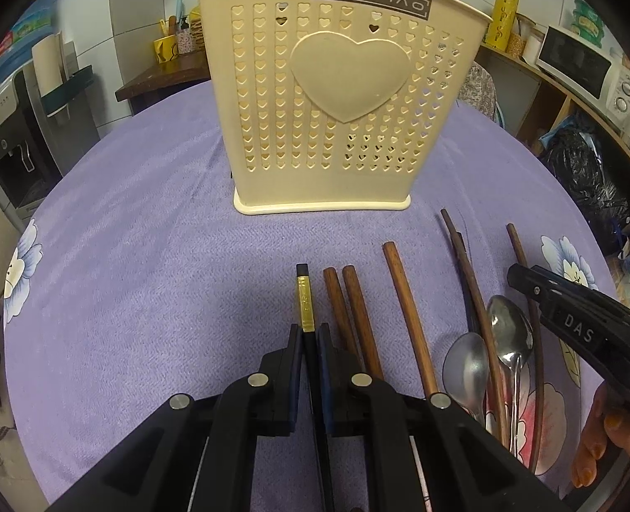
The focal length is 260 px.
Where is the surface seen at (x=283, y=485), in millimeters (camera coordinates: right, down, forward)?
(-14, 107, 82)

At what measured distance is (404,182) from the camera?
166 mm

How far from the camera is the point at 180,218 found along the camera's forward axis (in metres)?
0.164

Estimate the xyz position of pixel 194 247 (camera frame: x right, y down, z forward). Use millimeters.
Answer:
(-77, -6, 151)

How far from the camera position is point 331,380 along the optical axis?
7.9 cm

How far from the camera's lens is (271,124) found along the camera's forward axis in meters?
0.118

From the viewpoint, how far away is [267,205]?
17.0 cm

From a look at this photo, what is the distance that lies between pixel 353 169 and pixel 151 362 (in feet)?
0.537

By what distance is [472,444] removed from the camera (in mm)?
45

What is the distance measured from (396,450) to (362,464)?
68mm

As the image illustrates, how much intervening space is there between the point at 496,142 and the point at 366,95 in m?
0.343

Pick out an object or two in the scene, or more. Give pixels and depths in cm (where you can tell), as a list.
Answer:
- cream perforated utensil holder (330, 109): 11.3 cm
- microwave (578, 67)
- water dispenser (10, 146)
- gold band (303, 300)

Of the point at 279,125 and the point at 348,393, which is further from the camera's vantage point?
the point at 279,125

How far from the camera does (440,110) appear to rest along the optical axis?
0.115m

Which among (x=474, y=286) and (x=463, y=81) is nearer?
(x=463, y=81)

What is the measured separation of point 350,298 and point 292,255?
43 mm

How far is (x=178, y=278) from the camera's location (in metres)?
0.138

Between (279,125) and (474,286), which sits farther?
(474,286)
